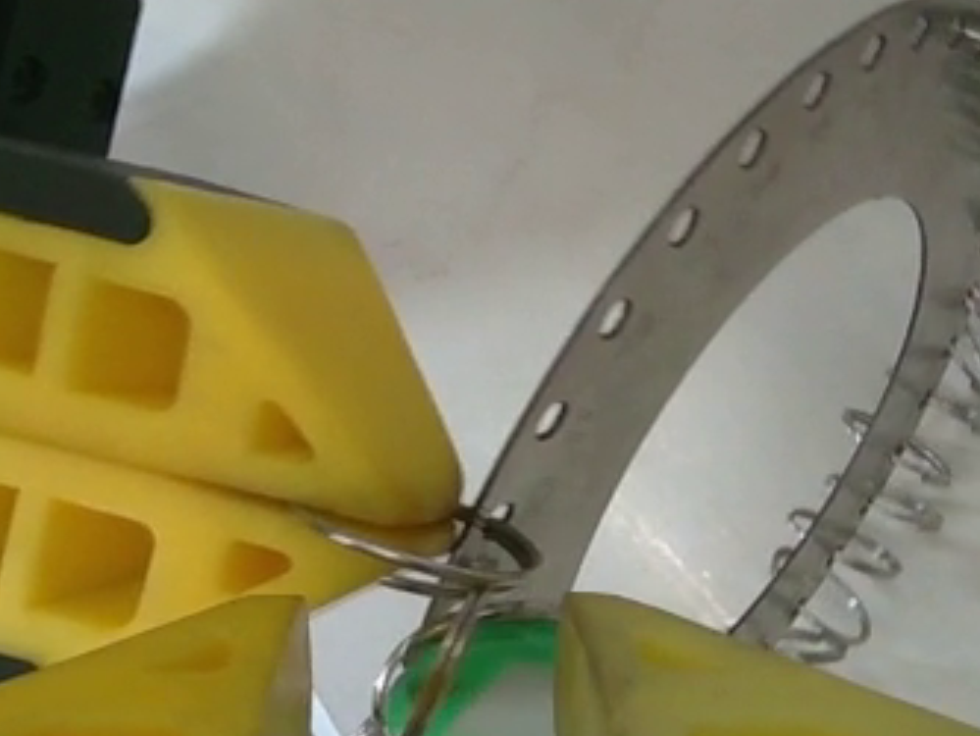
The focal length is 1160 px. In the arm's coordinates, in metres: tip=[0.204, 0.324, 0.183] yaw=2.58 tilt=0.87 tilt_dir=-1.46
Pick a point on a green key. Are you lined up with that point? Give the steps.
Green key: at (484, 705)
Where the gripper would land if it went straight down: (534, 629)
Offset right in the image ≈ -0.005 m
Offset up in the image ≈ -0.008 m
Image right, in the arm's axes = (cos(yaw), sin(yaw)) = (cos(2.58), sin(2.58)) = (-0.846, 0.533)
Image up, in the arm's axes = (-sin(yaw), cos(yaw)) = (-0.533, -0.846)
Move = offset right * image right + offset up * image up = -0.005 * (-0.846, 0.533) + (-0.008) * (-0.533, -0.846) = (0.008, 0.004) m
Target = tip + move = (0.204, 0.324) + (0.008, 0.004) = (0.212, 0.328) m
Distance to move = sqrt(0.008^2 + 0.004^2) = 0.009 m
Lined up (within 0.02 m)? 0.009 < 0.02, so yes
